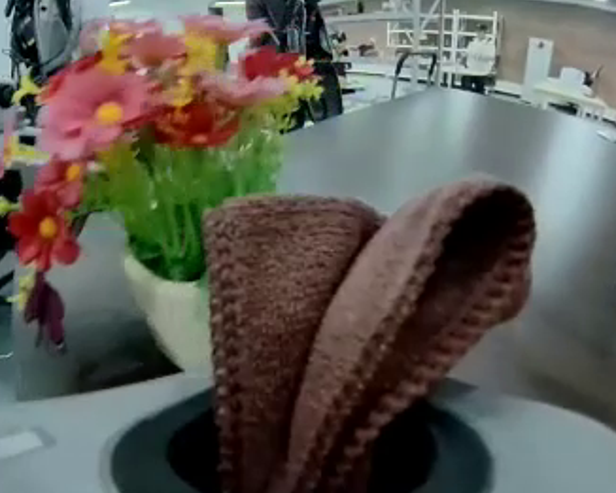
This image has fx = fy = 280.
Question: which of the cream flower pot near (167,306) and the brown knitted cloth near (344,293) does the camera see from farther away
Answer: cream flower pot

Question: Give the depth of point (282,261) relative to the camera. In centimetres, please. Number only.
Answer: 7.1

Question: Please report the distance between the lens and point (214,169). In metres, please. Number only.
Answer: 0.117

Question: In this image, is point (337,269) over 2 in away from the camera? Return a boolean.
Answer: True

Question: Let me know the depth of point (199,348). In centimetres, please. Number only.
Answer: 14.6

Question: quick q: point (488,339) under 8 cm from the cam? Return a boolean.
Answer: False

